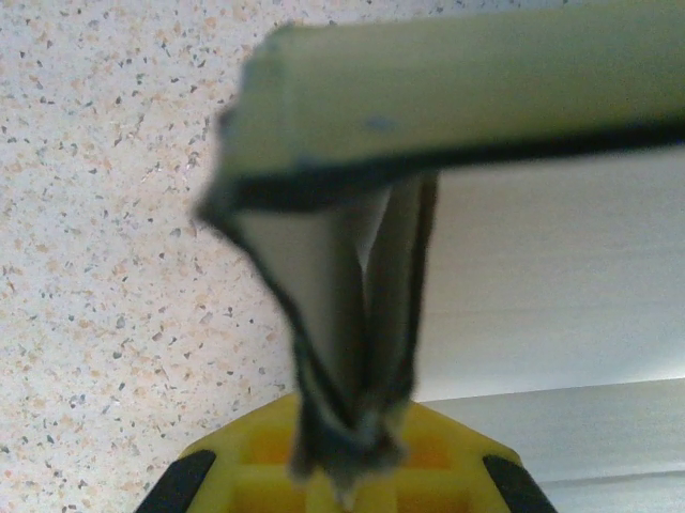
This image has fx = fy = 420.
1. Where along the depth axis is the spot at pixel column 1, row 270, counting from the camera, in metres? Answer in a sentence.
The scene depth at the spot at pixel column 1, row 270 is 0.147m.
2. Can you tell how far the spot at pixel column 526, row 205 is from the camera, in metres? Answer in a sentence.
The camera is separated from the spot at pixel column 526, row 205 by 0.139m.
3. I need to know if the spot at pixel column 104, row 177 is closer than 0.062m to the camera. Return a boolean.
False
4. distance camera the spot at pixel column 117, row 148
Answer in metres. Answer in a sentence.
The distance from the camera to the spot at pixel column 117, row 148 is 0.144m.
